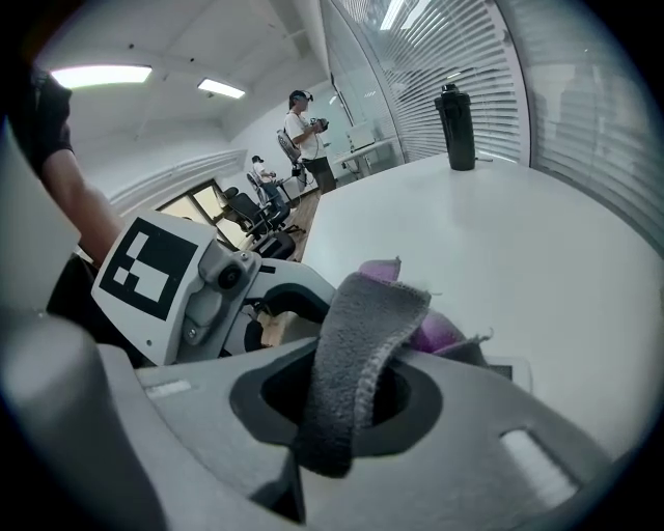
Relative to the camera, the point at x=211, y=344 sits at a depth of 8.3 cm.
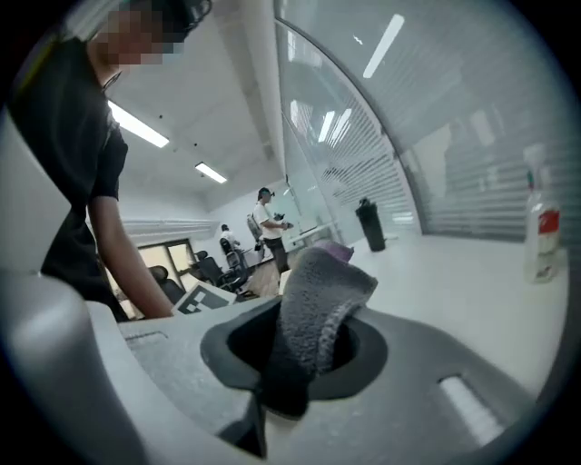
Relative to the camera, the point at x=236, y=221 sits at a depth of 436.0 cm.
